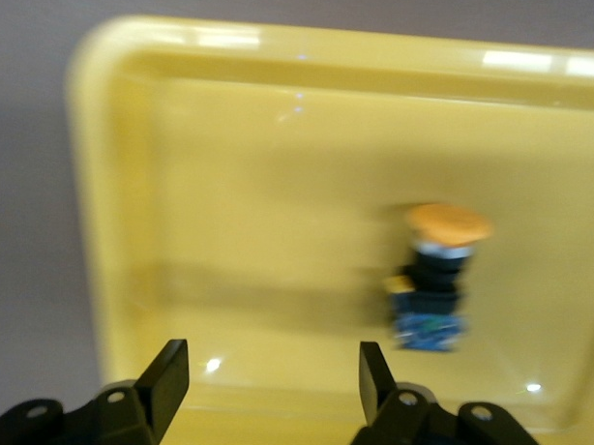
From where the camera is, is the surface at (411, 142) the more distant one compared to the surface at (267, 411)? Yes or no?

No.

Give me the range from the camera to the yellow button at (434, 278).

About 7.6 inches.

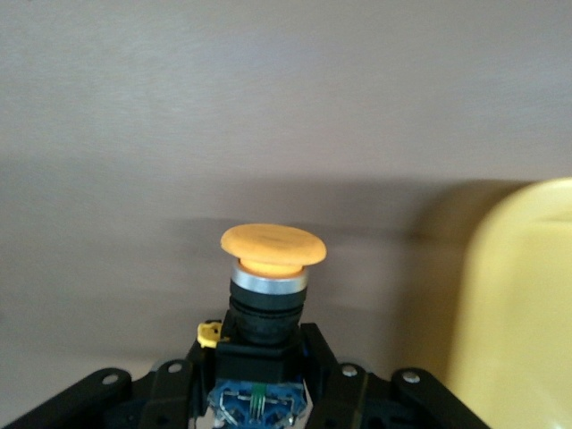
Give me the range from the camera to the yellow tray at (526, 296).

About 7.0 inches.

